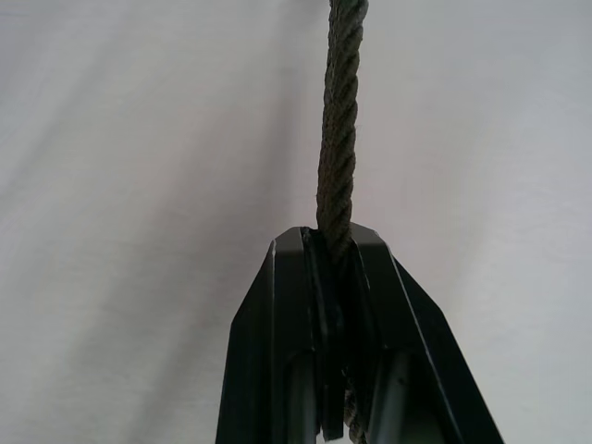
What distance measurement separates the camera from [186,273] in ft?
0.467

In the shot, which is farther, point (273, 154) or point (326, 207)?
point (273, 154)

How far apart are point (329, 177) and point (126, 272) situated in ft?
0.353

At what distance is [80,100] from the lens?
17.0 centimetres

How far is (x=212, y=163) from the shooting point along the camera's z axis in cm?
15.7

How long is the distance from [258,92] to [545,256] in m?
0.140

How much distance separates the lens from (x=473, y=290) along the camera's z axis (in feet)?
0.464

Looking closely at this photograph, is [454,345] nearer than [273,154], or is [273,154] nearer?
[454,345]

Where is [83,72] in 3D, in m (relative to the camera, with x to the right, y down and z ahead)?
(-0.102, -0.069, 0.174)

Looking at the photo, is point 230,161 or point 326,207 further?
point 230,161

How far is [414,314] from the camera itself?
6.1 centimetres

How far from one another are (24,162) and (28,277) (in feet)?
0.174

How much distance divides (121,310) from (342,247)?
0.108 m

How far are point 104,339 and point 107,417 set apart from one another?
0.092 ft

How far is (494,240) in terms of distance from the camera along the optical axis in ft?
0.483

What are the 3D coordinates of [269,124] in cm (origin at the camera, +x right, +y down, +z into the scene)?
(-1.2, -4.1, 16.1)

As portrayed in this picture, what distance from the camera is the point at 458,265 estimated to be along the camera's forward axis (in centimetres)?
14.4

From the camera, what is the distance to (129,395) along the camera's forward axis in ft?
0.436

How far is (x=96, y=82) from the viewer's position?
17.2 centimetres

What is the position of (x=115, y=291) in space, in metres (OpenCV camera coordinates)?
(-0.073, 0.030, 0.145)
